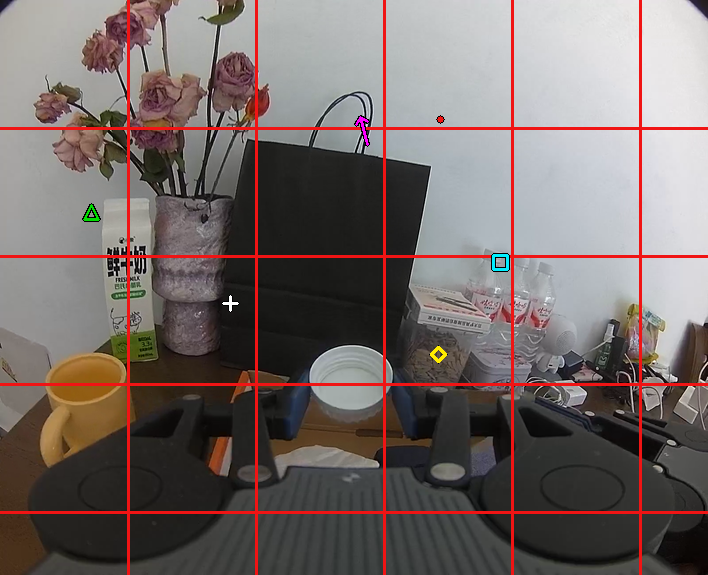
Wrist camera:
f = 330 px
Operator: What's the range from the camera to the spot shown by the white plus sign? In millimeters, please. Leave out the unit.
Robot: 450
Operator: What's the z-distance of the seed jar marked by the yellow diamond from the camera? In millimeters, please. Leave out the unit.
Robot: 479
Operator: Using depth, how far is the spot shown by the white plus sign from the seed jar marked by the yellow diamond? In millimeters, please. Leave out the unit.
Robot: 314
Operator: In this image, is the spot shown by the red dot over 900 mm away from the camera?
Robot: no
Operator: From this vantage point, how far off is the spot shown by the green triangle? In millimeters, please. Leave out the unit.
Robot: 490
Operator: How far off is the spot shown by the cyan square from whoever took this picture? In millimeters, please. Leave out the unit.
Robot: 546
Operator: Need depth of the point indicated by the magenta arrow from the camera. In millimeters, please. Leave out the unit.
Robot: 481
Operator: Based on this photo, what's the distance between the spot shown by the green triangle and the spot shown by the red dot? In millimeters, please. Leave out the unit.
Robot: 681
